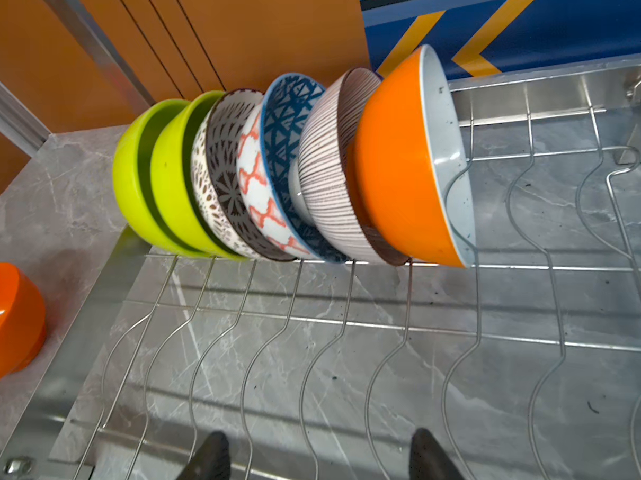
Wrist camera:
> The round glossy bowl at <130, 168> would end up on which side, left or right, if the picture were turned through 360°?
left
> Suppose the small bowl at <219, 137> gets nudged to the left in the picture; would it end up more centred?
no
